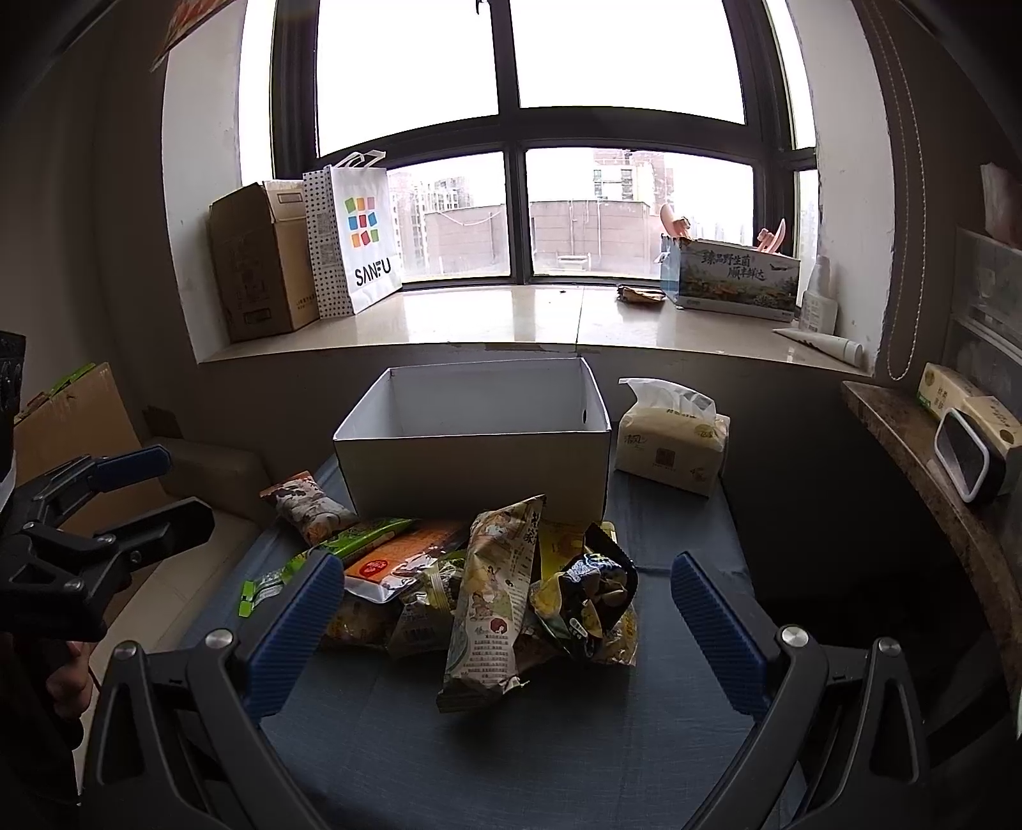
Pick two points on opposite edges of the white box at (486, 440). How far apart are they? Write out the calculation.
True size ≈ 28.4 cm
Opposite edges: (334, 440), (610, 440)
Apparent size = 610 − 334 = 276 px
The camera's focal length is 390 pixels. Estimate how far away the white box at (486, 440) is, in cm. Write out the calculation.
Distance = focal length × true size / apparent size = 390 × 28.4 / 276 = 40.1 cm
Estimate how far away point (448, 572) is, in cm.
31.1
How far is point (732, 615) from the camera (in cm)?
7.4
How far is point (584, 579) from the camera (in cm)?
26.0
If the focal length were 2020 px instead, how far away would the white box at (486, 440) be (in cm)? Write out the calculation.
Distance = focal length × true size / apparent size = 2020 × 28.4 / 276 = 207.9 cm
